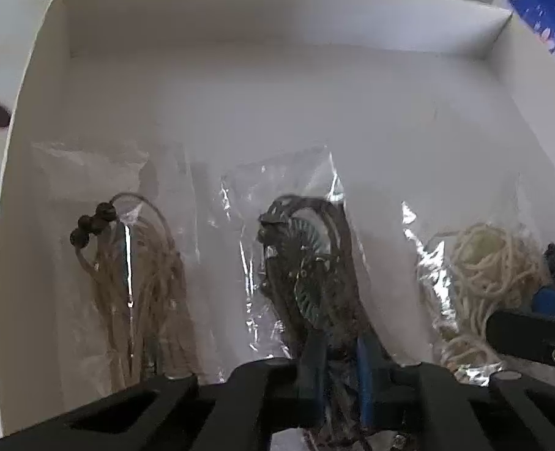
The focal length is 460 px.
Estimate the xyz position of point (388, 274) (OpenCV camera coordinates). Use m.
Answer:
(0.052, 0.023, 0.209)

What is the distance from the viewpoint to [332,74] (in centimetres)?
27.7

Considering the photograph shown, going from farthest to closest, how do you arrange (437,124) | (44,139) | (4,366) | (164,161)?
(437,124) > (164,161) > (44,139) > (4,366)

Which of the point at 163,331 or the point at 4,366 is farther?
the point at 163,331

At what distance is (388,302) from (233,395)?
0.126 m

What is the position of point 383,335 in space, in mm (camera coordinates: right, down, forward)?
(45, 48, 191)

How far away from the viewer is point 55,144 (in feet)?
0.683

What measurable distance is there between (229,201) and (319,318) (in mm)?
77

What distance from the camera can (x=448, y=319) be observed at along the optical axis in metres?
0.177

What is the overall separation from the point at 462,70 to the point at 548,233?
0.143 m

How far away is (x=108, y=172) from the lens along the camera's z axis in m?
0.203

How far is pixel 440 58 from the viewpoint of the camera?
1.027 feet

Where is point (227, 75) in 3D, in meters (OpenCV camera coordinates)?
(-0.031, -0.088, 0.260)

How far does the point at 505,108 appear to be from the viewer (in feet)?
0.985

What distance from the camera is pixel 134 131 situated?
22.7cm

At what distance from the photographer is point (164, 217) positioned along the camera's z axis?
0.202 meters

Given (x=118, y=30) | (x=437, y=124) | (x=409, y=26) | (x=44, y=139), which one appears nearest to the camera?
(x=44, y=139)

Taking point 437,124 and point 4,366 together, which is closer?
point 4,366

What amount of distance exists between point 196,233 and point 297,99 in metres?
0.106

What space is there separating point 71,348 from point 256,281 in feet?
0.273

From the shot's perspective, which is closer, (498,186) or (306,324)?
(306,324)

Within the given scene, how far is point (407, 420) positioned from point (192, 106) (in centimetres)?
20.0

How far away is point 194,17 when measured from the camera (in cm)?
25.5
